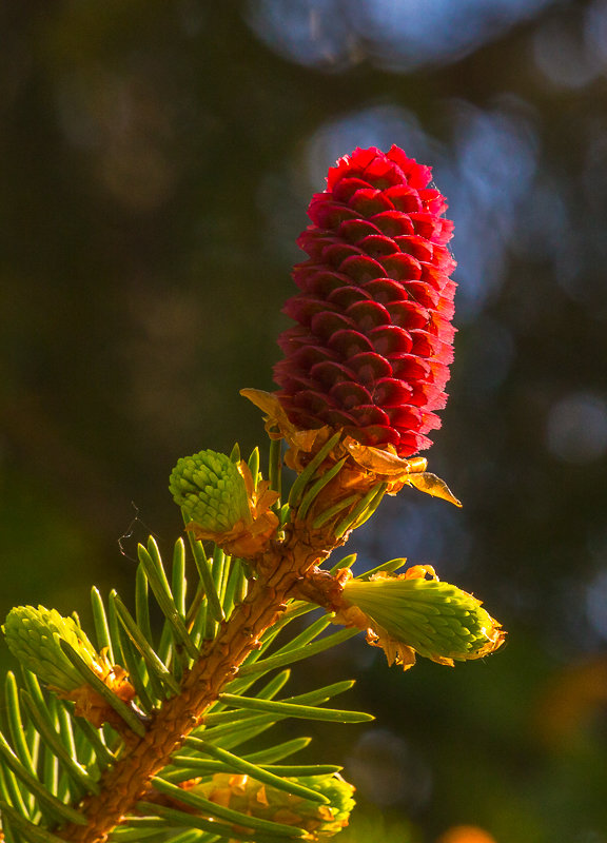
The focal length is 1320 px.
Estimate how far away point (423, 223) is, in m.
0.190
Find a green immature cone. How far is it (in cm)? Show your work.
Pixel: (421, 619)
Endpoints: (343, 598), (503, 640)
Span in the image = √((503 - 343)² + (640 - 598)²) = 165 px
True span ≈ 2.2 cm
Distance from the camera = focal length × true span / span in the image = 1320 × 2.2 / 165 = 17.6 cm
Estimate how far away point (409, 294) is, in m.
0.186
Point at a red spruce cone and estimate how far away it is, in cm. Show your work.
Pixel: (371, 305)
Endpoints: (360, 442), (384, 153)
Span in the image = √((384 - 360)² + (442 - 153)²) = 290 px
True span ≈ 4.1 cm
Distance from the camera = focal length × true span / span in the image = 1320 × 4.1 / 290 = 18.7 cm
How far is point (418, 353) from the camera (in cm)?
18.7
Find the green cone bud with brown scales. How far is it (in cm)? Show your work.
Pixel: (210, 491)
Endpoints: (181, 458), (237, 522)
Span in the image = √((237 - 181)² + (522 - 458)²) = 85 px
True span ≈ 1.2 cm
Distance from the camera = focal length × true span / span in the image = 1320 × 1.2 / 85 = 18.6 cm
